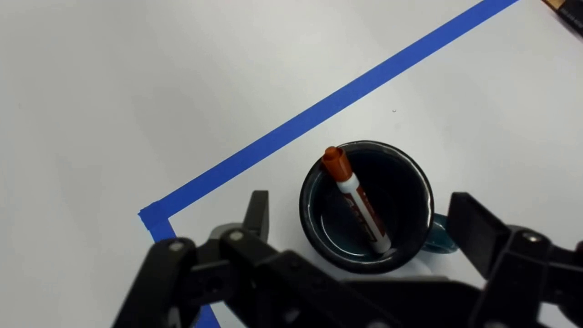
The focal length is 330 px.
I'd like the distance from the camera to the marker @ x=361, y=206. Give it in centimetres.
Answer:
Approximately 27.7 centimetres.
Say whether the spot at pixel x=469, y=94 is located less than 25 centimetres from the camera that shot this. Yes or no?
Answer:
No
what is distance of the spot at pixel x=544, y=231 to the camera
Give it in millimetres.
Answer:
Roughly 321 millimetres from the viewpoint.
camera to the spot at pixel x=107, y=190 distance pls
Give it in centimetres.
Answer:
Close to 38.5 centimetres.
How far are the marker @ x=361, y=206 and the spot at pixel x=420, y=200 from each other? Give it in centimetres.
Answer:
Straight line: 4.6 centimetres.
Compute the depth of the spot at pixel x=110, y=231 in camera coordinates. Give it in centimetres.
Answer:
37.1 centimetres, roughly.
